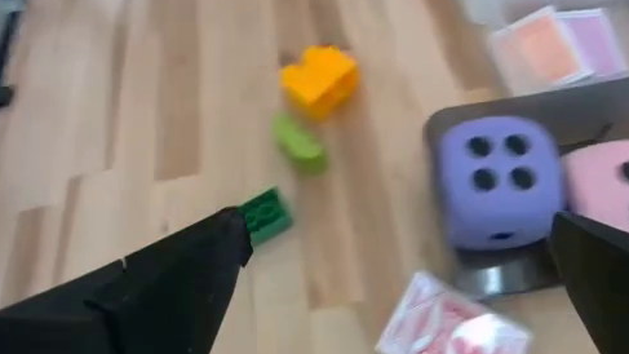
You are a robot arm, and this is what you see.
Planning a pinch grasp on the purple die: how wide is it? Answer: Around 7.9 centimetres
